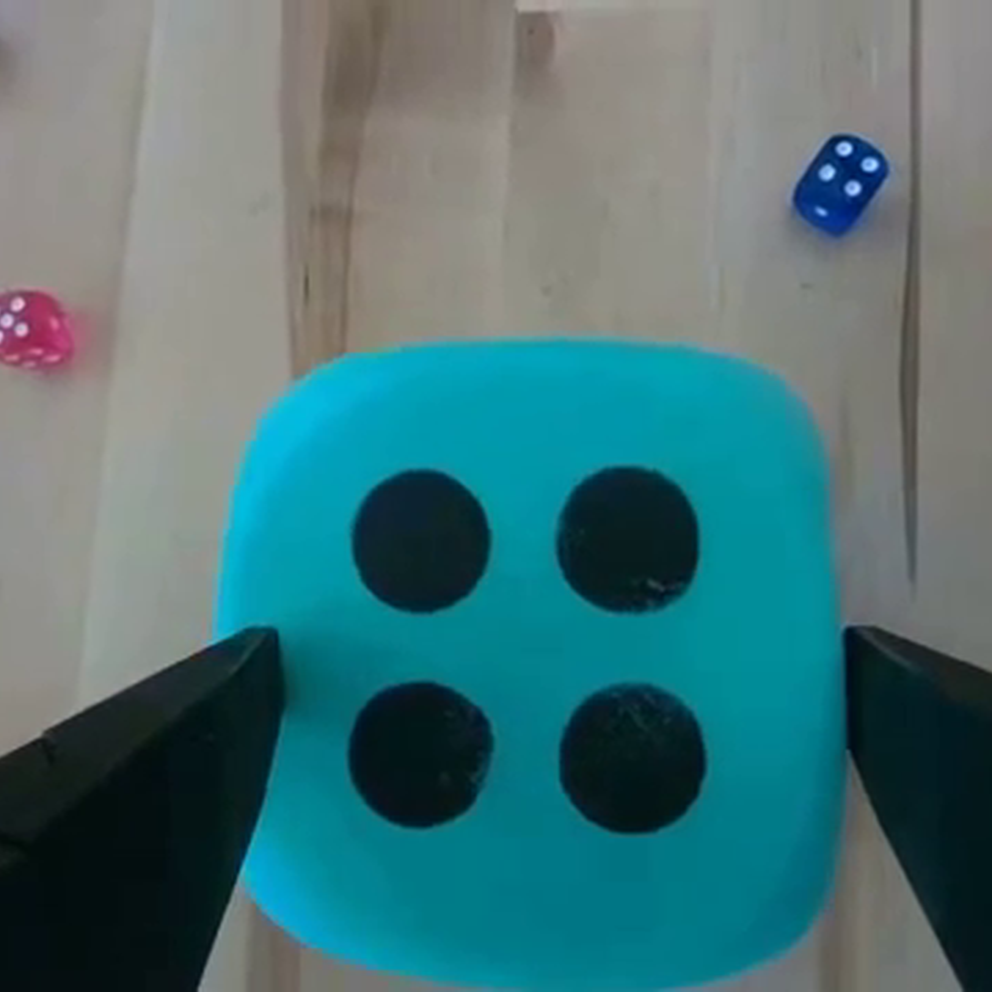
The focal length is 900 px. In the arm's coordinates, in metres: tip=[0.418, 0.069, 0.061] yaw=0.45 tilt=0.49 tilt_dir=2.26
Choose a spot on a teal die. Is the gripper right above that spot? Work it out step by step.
Teal die: pixel (527, 687)
Spot straight below the gripper: (566, 659)
Offset right in the picture: about -0.005 m
Offset up in the picture: about -0.003 m
Picture right, in the arm's axes = (cos(yaw), sin(yaw)) = (cos(0.45), sin(0.45)) = (0.900, 0.435)
Picture up, in the arm's axes = (-sin(yaw), cos(yaw)) = (-0.435, 0.900)
Move = offset right * picture right + offset up * picture up = -0.005 * (0.900, 0.435) + (-0.003) * (-0.435, 0.900) = (-0.003, -0.005) m
Goal = tip + move = (0.418, 0.069) + (-0.003, -0.005) = (0.415, 0.064) m
Distance to move = sqrt((-0.003)^2 + (-0.005)^2) = 0.006 m
Lined up (within 0.02 m)? 0.006 < 0.02, so yes
